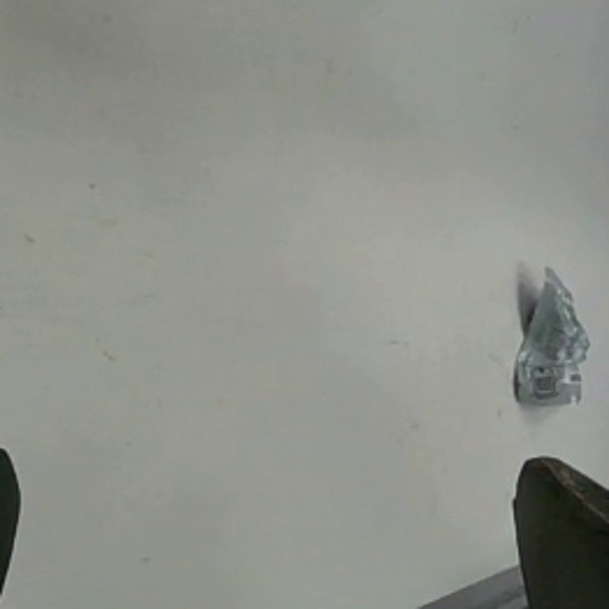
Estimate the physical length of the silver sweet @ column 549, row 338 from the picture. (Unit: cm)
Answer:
8.3 cm
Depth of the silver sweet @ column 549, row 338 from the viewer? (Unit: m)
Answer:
0.627 m
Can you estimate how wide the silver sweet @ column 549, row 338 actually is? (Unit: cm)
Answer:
4.7 cm
